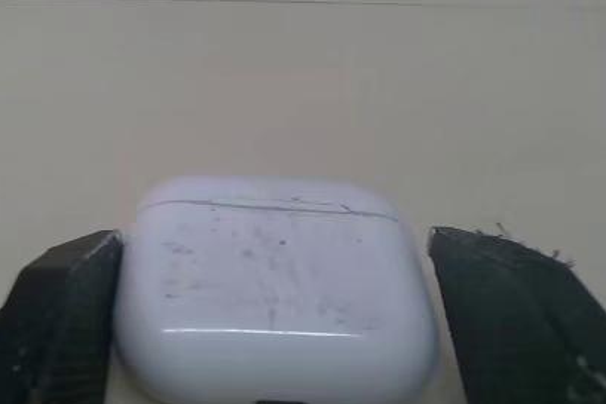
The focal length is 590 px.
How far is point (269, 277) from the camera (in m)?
0.09
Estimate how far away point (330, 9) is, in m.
0.19
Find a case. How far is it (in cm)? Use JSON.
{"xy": [274, 296], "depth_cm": 8.9}
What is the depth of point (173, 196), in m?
0.10
